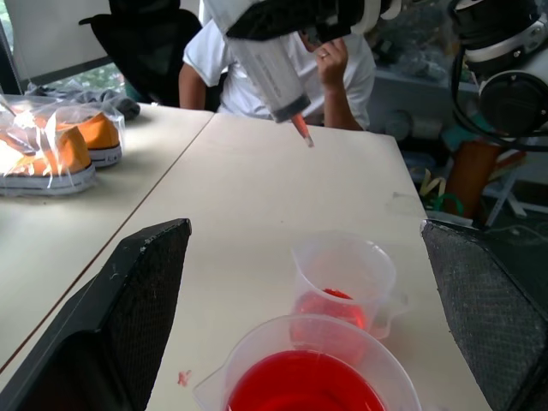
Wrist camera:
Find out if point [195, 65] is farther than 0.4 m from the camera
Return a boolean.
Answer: true
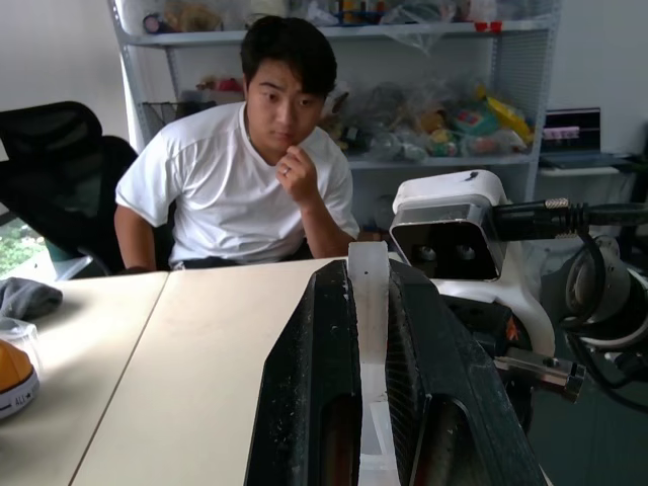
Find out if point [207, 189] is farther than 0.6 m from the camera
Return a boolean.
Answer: true
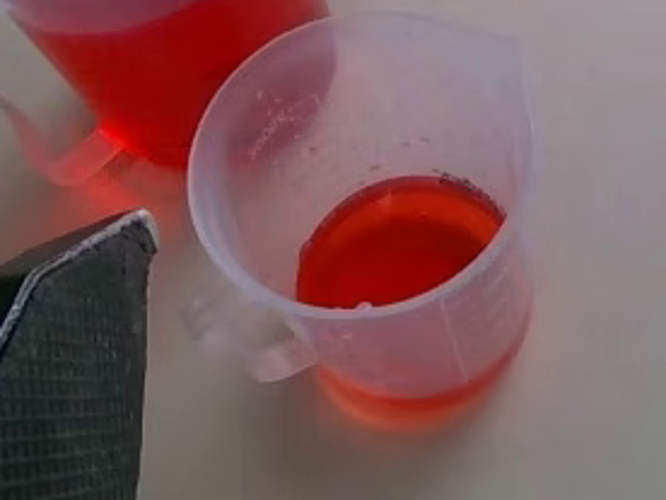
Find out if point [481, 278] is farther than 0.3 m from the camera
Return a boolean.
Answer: false
